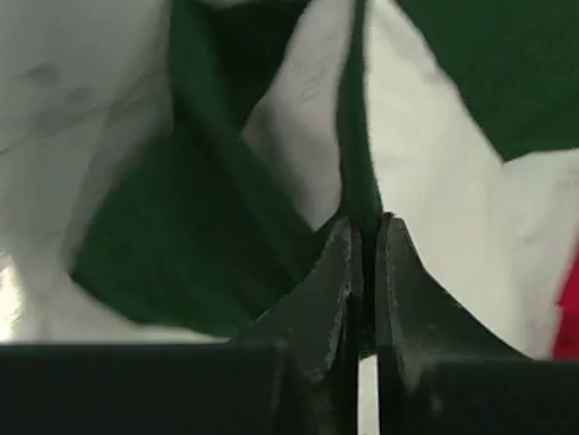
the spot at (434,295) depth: 0.10 m
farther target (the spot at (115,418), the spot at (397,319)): The spot at (397,319)
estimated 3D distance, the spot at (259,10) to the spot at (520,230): 0.34 m
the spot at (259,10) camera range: 0.34 m
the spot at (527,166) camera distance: 0.54 m
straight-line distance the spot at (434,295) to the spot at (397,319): 0.01 m
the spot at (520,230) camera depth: 0.56 m
